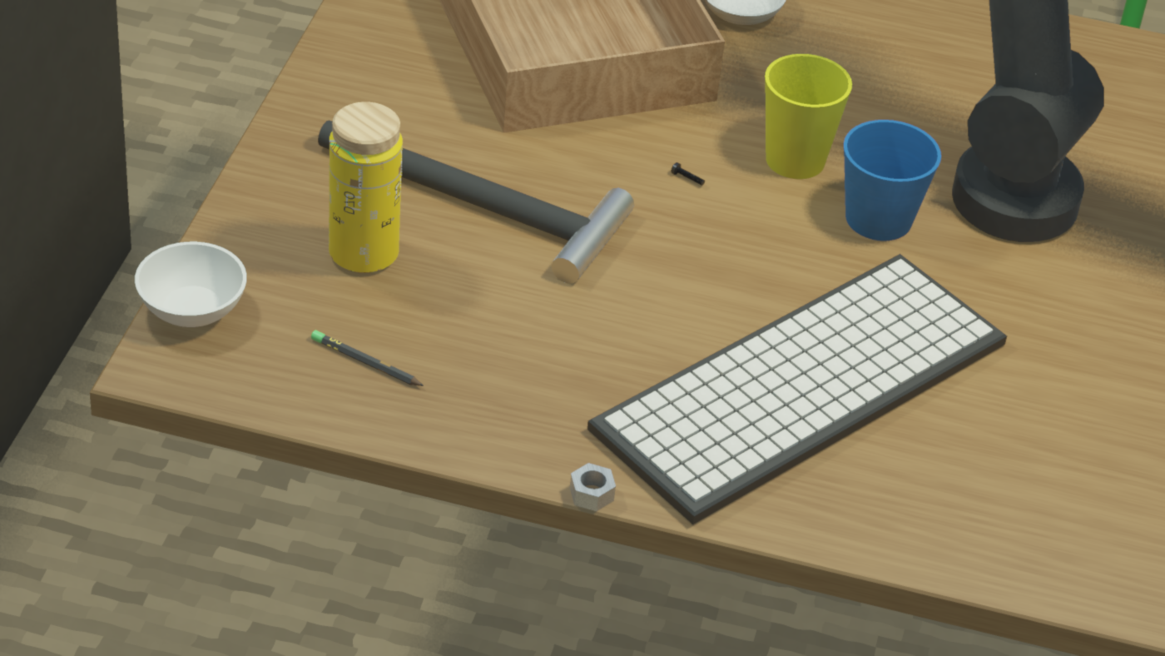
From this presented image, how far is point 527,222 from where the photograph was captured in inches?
88.67

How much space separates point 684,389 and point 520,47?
49.4 centimetres

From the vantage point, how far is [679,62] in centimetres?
237.1

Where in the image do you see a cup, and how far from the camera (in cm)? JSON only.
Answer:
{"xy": [803, 112], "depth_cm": 227.6}

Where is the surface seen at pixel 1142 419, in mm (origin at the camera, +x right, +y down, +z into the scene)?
(467, 76, 2140)

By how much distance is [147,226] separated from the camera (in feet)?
10.395

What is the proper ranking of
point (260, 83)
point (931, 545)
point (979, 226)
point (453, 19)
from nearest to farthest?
point (931, 545), point (979, 226), point (453, 19), point (260, 83)

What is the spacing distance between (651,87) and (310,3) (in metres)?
1.256

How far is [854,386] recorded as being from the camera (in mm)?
2118

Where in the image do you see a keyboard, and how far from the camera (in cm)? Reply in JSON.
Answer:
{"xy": [795, 387], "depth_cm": 211.4}

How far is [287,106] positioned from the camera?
2.364 m

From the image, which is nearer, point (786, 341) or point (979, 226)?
point (786, 341)

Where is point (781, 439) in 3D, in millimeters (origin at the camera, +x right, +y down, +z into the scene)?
(160, 90, 2066)

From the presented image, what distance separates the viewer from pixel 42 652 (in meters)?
2.664

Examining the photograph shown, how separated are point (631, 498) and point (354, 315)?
30.3cm

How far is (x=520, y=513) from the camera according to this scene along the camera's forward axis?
80.21 inches

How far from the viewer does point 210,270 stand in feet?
7.117

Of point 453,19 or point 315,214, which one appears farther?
point 453,19

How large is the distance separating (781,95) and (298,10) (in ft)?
4.367
